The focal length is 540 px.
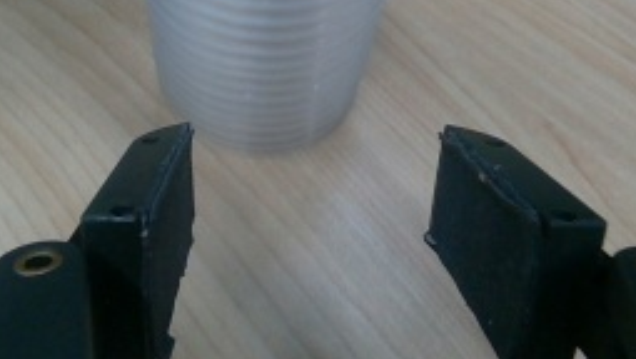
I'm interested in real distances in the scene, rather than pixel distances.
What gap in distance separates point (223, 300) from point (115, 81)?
8.7 cm

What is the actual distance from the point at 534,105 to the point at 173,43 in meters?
0.131

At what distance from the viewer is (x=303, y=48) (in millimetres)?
134

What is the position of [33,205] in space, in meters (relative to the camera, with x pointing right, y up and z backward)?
(-0.086, -0.008, -0.155)

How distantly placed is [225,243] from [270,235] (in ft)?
0.044

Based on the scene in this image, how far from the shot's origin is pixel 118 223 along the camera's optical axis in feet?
0.231

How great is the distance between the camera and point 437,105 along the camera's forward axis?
19.6cm

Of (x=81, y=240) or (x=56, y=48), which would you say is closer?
(x=81, y=240)

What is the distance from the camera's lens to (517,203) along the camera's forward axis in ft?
0.268

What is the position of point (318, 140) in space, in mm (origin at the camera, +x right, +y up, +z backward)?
(0, 13, -178)

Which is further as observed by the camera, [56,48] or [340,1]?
[56,48]

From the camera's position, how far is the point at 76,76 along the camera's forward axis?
0.181 meters

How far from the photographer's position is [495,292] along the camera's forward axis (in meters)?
0.088

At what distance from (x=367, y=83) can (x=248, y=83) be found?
0.064m

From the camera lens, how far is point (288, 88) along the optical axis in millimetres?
147

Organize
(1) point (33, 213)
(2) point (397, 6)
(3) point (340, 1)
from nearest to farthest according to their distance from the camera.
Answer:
(3) point (340, 1), (1) point (33, 213), (2) point (397, 6)

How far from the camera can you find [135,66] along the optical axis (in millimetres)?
187

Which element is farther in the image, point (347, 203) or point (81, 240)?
point (347, 203)

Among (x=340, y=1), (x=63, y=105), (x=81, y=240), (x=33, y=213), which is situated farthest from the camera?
(x=63, y=105)

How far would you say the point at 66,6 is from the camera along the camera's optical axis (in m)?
0.196

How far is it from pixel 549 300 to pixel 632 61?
0.178 m

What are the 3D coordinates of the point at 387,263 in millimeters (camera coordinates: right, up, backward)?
(20, -24, -163)
